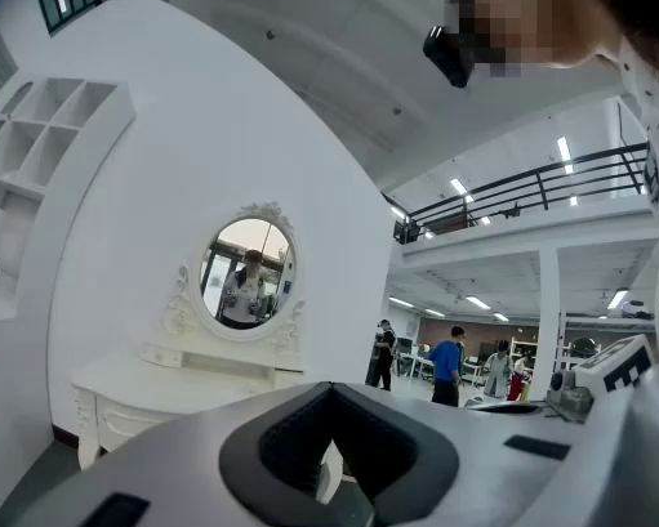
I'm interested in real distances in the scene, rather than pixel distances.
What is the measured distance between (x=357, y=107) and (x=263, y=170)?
4265mm

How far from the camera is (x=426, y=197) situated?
5.563 m

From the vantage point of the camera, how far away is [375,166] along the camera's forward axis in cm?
501.3

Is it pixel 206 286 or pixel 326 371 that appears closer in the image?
pixel 206 286

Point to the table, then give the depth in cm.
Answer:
(167, 392), 42.6 cm

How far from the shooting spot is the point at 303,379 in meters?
0.788

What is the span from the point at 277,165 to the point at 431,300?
591.7 cm

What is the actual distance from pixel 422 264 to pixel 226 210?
3.778 meters

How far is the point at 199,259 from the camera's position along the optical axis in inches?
31.61

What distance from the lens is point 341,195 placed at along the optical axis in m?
1.280

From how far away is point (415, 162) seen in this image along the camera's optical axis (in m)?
4.346

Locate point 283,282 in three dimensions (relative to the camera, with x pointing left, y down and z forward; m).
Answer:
(0.246, 0.100, 1.010)

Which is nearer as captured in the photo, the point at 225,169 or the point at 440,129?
the point at 225,169

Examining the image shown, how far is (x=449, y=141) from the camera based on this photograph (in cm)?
380.6

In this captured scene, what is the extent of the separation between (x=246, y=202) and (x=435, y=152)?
191.38 inches

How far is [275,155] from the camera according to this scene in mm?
1071

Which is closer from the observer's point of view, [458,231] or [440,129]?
[458,231]

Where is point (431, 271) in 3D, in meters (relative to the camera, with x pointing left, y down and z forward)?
(-2.239, 0.134, 3.989)
